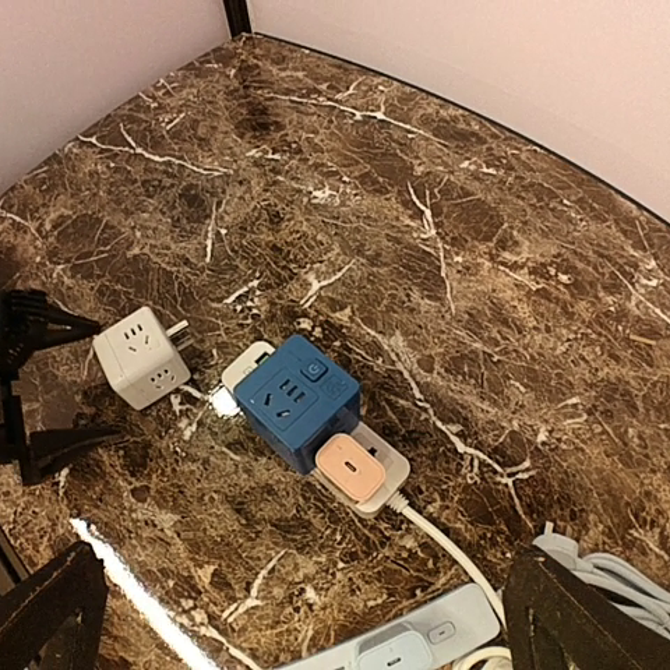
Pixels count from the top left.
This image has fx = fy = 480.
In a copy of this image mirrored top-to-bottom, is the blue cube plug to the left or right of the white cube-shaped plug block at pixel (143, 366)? right
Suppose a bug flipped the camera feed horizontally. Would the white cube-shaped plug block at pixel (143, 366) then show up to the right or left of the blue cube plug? right
